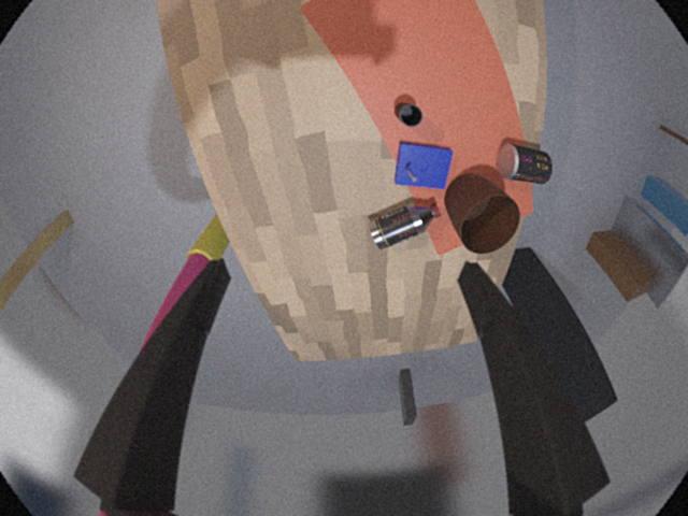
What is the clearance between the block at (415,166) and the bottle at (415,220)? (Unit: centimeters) 3.0cm
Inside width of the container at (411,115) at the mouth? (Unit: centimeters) 3.4cm
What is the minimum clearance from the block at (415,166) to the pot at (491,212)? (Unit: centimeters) 1.2cm
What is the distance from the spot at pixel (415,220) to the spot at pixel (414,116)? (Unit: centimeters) 19.7cm
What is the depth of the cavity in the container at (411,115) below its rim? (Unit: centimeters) 5.6cm
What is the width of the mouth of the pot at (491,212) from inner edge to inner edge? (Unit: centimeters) 13.0cm
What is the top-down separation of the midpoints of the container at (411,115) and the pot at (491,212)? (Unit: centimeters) 23.7cm
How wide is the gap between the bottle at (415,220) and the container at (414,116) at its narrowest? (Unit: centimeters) 16.2cm
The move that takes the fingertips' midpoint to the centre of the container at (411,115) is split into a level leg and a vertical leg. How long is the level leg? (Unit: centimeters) 11.0cm
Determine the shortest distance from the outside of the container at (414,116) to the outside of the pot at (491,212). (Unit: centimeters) 15.3cm
